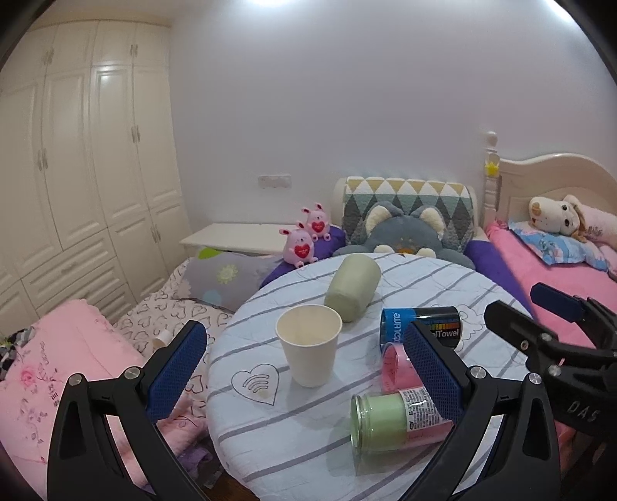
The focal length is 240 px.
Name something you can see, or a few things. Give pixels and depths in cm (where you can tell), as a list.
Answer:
- white paper cup (308, 343)
- pale green cup (353, 286): 35.5 cm
- round striped table (269, 442): 19.1 cm

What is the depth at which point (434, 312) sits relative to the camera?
0.272m

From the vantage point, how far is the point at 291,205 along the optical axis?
4.940ft

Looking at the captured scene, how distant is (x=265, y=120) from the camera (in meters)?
1.316

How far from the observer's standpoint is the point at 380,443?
5.75 inches

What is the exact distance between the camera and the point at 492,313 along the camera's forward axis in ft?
0.337

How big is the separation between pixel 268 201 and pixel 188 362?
1.539 meters

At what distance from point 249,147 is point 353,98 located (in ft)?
2.431

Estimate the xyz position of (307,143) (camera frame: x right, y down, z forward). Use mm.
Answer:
(21, -642, 1287)

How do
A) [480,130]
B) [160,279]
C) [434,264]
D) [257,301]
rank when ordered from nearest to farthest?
[257,301]
[434,264]
[480,130]
[160,279]

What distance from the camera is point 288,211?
60.23 inches

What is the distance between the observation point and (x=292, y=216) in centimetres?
153.7

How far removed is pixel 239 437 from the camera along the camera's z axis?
0.644 ft

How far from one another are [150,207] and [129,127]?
0.674 meters

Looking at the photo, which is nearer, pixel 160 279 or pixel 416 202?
pixel 416 202

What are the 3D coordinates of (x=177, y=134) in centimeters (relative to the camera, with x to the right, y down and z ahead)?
(-107.4, -101.4, 163.1)

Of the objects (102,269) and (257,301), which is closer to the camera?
(257,301)

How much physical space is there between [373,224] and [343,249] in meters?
0.186
